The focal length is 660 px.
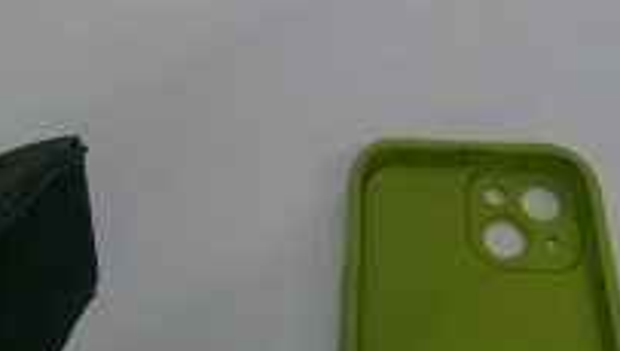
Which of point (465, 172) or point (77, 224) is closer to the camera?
point (77, 224)

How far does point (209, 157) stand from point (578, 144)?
0.404 ft

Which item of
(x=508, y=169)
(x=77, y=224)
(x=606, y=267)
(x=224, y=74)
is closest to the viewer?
(x=77, y=224)

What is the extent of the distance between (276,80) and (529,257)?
4.10 inches

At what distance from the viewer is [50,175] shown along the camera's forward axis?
0.073 m

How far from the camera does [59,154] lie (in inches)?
2.99

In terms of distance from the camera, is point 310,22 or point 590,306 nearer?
point 590,306

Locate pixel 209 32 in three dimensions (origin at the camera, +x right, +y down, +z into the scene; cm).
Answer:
(-3.8, -5.4, 24.8)

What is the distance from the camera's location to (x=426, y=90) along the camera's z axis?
0.231 meters

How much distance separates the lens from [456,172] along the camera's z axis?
212 millimetres

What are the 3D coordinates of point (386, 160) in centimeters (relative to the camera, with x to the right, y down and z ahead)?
(2.5, -0.5, 21.1)

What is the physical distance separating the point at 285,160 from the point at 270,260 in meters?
0.035

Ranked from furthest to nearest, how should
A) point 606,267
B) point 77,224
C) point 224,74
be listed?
point 224,74 → point 606,267 → point 77,224

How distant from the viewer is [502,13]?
250 mm

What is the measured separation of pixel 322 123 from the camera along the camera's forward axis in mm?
225

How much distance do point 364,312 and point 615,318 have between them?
0.068 meters

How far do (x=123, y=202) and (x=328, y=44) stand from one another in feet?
0.304

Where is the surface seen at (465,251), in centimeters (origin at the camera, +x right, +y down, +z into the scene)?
(4.6, 2.2, 19.8)

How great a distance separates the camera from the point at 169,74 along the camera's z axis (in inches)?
9.36

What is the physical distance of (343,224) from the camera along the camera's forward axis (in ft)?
0.673

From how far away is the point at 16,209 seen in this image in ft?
0.219

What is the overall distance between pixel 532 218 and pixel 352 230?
5.7 cm

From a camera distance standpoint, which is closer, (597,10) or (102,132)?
(102,132)
